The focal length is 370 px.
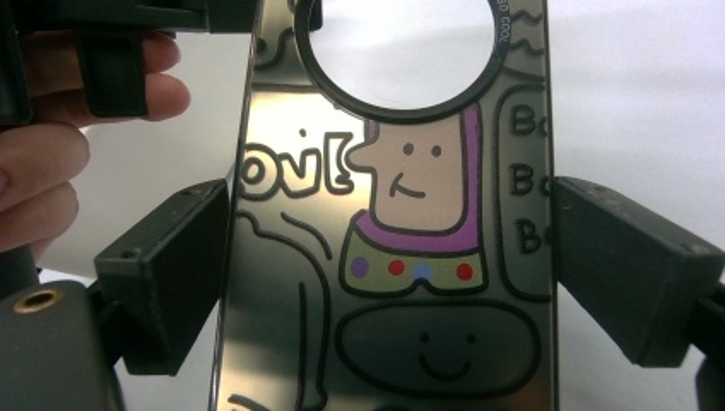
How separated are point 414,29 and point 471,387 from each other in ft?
0.77

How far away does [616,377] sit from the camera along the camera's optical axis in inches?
4.63

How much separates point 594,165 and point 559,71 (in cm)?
5.5

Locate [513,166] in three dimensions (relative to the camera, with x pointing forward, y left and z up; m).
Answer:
(0.082, -0.034, 0.008)

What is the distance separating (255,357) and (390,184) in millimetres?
47

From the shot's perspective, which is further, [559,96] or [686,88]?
[559,96]

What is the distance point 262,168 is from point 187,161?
0.20 meters

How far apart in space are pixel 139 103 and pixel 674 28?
220 mm

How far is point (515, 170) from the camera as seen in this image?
82mm

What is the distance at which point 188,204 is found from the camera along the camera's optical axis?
0.07 meters

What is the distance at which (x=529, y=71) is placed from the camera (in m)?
0.09

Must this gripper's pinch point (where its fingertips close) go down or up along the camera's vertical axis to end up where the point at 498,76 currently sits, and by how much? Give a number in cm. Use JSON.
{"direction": "up", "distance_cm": 3.6}

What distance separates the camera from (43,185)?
12.4cm

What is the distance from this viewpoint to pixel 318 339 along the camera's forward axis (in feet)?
0.26

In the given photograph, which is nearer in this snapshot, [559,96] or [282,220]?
[282,220]

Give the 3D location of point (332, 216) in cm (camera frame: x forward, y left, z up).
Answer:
(7.9, 0.6, -0.2)

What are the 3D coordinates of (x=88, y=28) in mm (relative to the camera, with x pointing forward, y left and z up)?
(121, 90, 58)

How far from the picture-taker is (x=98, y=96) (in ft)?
0.43

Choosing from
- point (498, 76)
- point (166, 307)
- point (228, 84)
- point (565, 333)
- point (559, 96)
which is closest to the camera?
point (166, 307)

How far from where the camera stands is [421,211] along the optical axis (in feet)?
0.26

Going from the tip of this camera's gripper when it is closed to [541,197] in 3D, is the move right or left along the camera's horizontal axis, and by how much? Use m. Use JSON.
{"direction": "right", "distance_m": 0.031}

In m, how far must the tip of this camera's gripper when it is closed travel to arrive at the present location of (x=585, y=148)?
0.10

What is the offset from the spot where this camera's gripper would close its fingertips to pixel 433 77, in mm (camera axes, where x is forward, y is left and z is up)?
(108, -34, 82)

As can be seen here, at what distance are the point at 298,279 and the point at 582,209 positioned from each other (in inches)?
2.41

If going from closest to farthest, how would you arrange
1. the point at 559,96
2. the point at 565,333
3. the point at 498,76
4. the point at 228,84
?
the point at 498,76 < the point at 565,333 < the point at 559,96 < the point at 228,84

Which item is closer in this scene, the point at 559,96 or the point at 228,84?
the point at 559,96

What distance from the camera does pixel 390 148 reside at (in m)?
0.08
